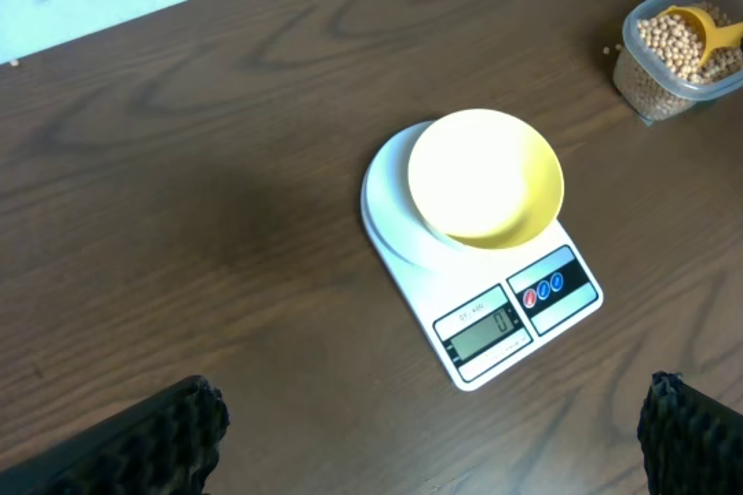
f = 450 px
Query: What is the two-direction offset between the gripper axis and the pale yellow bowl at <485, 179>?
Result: Right by 4.2 cm, then down by 4.4 cm.
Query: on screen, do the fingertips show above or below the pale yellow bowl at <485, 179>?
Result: Below.
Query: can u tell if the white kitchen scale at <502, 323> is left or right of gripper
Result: Right.
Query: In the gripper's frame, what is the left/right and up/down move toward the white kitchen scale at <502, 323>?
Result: Right by 5.5 cm, then down by 14.5 cm.
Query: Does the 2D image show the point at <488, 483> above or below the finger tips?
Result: Below.
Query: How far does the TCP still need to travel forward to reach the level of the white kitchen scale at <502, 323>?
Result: 23.1 cm.
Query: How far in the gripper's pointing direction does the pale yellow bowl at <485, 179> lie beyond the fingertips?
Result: 30.1 cm.
